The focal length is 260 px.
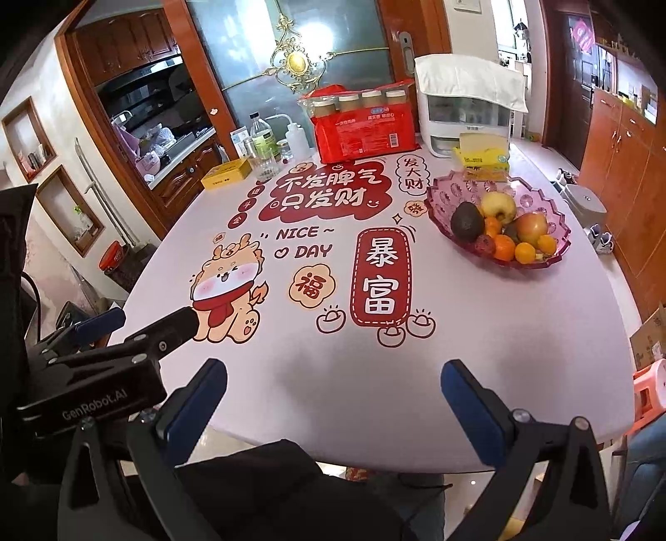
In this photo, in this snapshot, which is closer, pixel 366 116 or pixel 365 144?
pixel 366 116

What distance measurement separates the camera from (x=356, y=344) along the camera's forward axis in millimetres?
346

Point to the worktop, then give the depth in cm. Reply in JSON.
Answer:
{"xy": [520, 333], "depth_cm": 28.9}

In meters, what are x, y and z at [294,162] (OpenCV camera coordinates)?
(-0.127, -0.404, 0.756)

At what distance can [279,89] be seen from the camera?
2.173ft

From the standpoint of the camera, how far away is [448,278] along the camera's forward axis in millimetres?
374

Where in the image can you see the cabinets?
(125, 42)

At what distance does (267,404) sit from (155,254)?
62.3 cm

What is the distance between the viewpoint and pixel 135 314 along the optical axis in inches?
19.75

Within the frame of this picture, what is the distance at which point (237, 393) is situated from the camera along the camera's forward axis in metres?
0.335

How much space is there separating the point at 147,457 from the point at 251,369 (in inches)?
12.80

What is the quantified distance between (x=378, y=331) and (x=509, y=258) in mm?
228

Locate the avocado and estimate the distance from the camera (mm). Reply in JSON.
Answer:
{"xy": [466, 223], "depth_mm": 334}

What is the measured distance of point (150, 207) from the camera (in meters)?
1.175

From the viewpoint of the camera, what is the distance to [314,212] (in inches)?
21.87

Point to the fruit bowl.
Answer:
(554, 208)

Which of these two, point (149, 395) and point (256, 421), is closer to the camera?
point (149, 395)

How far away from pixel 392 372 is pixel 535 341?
220mm

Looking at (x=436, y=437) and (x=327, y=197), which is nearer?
(x=436, y=437)

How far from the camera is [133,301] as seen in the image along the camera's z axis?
21.07 inches

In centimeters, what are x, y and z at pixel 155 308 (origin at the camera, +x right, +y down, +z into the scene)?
(-42.1, 5.1, 49.4)

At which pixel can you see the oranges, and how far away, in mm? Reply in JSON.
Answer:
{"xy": [506, 248], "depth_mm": 312}
